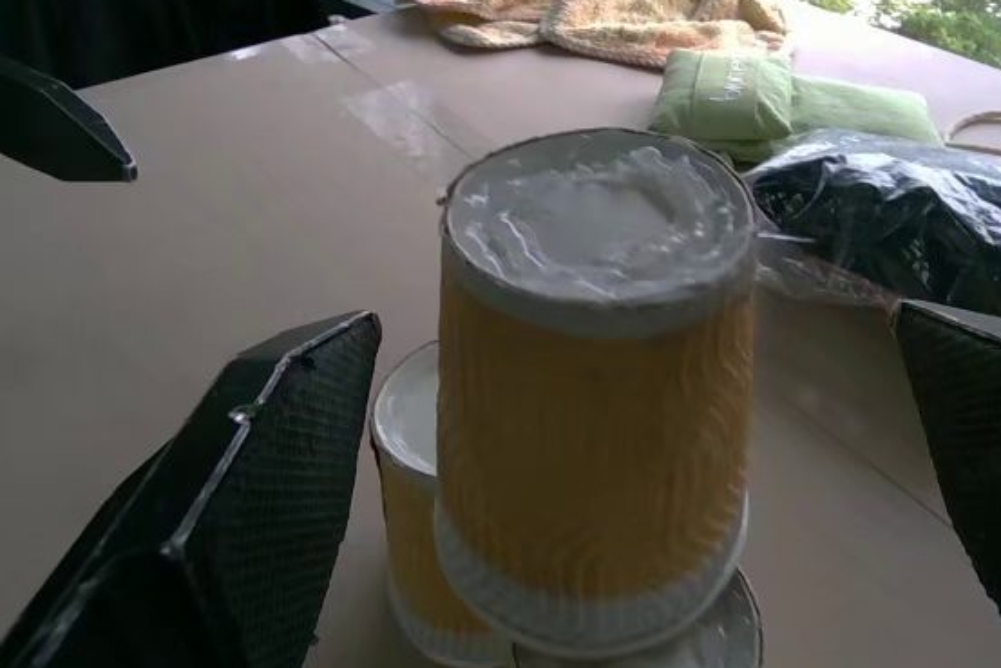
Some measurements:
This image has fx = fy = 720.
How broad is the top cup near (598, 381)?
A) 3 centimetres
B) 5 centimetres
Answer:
B) 5 centimetres
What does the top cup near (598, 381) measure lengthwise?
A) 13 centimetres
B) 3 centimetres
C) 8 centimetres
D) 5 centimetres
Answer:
C) 8 centimetres
